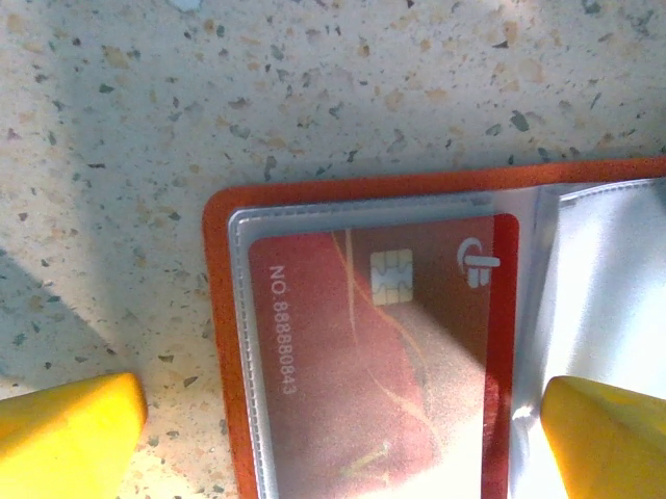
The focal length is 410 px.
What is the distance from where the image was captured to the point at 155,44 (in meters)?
0.078

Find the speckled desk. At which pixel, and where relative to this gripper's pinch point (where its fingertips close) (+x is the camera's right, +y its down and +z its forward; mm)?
(313,94), offset (-5, -66, -11)

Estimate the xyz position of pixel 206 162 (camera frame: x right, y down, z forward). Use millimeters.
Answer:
(-26, -18, 83)

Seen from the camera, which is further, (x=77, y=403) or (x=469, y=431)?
(x=469, y=431)

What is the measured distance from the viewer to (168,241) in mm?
86

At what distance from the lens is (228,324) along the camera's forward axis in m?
0.089

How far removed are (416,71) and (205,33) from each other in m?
0.043

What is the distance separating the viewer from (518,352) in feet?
0.304

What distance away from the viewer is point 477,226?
0.085 m

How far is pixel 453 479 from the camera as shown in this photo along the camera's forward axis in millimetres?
101

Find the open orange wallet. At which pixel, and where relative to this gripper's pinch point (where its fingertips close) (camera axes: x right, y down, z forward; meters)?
[216,313], offset (-0.027, -0.020, -0.004)

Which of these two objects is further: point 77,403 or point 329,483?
point 329,483

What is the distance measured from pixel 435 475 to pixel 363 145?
3.23 inches

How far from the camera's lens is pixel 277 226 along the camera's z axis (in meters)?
0.083

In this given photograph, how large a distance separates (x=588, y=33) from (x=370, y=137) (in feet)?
0.166

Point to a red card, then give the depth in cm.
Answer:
(313,344), 8.4 cm

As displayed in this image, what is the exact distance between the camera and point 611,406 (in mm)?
73

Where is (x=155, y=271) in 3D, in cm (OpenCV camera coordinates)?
(-3.8, 0.5, 8.7)

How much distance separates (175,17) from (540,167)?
81mm
